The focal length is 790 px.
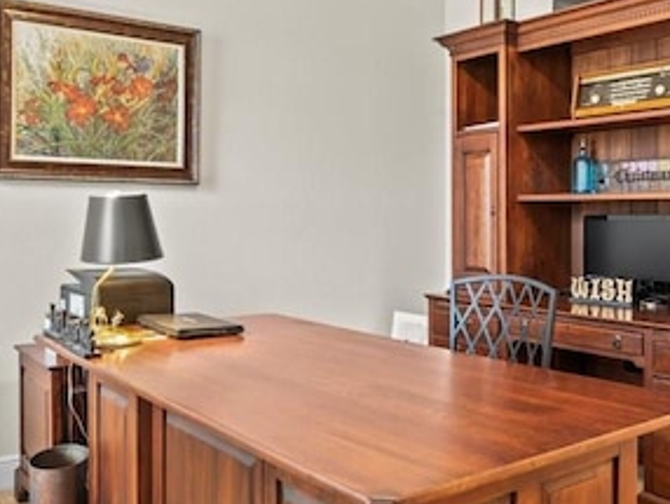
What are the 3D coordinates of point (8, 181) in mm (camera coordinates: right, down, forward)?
(-1405, -306, 3420)

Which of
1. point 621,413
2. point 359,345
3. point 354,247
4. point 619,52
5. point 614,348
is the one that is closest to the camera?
point 621,413

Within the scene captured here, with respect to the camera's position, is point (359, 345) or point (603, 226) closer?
point (359, 345)

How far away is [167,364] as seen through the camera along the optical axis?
88.0 inches

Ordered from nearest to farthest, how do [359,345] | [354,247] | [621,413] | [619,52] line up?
[621,413] < [359,345] < [619,52] < [354,247]

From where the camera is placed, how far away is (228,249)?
4.04 m

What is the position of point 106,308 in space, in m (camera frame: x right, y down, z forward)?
(-0.81, 0.20, 2.84)

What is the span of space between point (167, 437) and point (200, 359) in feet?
0.76

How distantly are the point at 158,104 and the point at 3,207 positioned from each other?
0.85 metres

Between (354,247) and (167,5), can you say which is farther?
(354,247)

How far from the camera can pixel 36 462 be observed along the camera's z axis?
2.87 m

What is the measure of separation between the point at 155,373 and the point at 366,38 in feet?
9.66

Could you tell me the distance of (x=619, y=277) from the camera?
3.64 meters

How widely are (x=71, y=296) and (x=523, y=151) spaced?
227cm

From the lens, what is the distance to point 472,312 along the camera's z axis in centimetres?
333

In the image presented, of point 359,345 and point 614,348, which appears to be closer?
point 359,345

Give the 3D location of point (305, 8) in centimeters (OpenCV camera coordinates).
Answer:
(-16, -133, 426)

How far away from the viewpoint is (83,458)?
9.36 feet

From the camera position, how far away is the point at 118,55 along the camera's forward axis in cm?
363

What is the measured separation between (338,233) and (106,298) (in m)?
1.82

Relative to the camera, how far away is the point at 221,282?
4016mm

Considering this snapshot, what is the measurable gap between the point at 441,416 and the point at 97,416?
139 cm

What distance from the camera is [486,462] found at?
4.59 feet
